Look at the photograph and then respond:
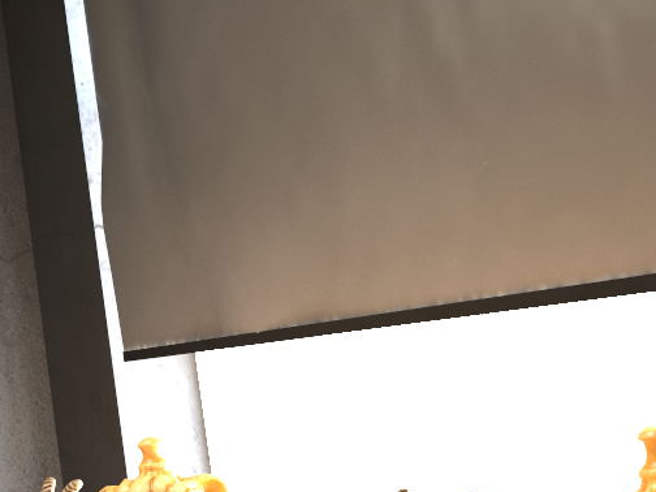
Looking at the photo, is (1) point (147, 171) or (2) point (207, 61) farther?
(1) point (147, 171)

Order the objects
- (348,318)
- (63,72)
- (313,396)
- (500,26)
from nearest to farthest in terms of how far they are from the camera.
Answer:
(500,26) < (348,318) < (63,72) < (313,396)

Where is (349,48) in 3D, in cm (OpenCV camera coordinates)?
(5, -42, 245)

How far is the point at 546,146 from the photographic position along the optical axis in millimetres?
2046

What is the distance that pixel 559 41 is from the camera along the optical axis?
6.56ft

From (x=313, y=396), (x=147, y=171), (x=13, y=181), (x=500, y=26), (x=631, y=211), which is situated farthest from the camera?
(x=313, y=396)

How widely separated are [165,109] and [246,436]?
1.54 metres

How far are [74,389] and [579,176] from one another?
6.82 ft

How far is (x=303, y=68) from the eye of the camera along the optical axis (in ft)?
8.44

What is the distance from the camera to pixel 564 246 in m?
2.04

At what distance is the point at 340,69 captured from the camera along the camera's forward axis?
2477mm

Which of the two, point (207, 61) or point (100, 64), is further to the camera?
point (100, 64)

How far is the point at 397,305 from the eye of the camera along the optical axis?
240 cm

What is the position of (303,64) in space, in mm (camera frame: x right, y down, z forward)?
(-54, -407, 2572)

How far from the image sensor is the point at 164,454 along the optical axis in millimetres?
3443

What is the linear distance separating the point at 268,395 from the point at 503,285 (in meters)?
2.19

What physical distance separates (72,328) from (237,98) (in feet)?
3.80

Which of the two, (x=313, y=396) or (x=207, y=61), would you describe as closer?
(x=207, y=61)

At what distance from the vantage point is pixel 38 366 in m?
3.70

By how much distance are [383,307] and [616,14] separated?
0.83 meters

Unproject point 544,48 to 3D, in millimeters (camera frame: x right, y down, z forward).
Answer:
(385, -350, 2026)

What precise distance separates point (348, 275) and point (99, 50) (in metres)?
1.24

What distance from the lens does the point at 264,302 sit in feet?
9.02
